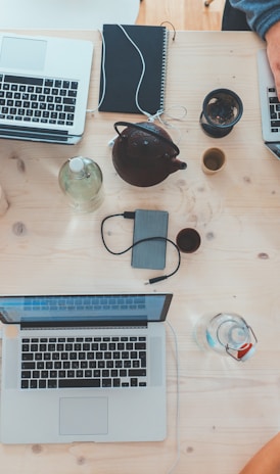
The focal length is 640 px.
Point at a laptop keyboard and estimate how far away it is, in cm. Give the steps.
Location: (83, 362)
Opposite edges: (21, 364), (145, 361)
Apparent span = sqrt((145 - 21)**2 + (364 - 361)**2) = 124 px
Actual span ~ 26.7 cm
Depth = focal length * actual span / apparent span = 640 * 26.7 / 124 = 137.8 cm
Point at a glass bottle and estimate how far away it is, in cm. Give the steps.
Location: (226, 335)
Opposite edges: (197, 324), (254, 346)
Apparent span = sqrt((254 - 197)**2 + (346 - 324)**2) = 61 px
Actual span ~ 13.3 cm
Depth = focal length * actual span / apparent span = 640 * 13.3 / 61 = 139.5 cm
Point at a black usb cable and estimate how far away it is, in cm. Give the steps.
Location: (138, 242)
Opposite edges: (103, 219), (177, 271)
Apparent span = sqrt((177 - 103)**2 + (271 - 219)**2) = 90 px
Actual span ~ 20.2 cm
Depth = focal length * actual span / apparent span = 640 * 20.2 / 90 = 143.6 cm
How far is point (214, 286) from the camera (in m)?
1.433
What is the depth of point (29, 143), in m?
1.476
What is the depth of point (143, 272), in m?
1.430
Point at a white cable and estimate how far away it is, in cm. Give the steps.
Location: (142, 73)
Opposite edges: (121, 25), (149, 119)
Apparent span = sqrt((149 - 121)**2 + (119 - 25)**2) = 98 px
Actual span ~ 23.0 cm
Depth = focal length * actual span / apparent span = 640 * 23.0 / 98 = 150.2 cm
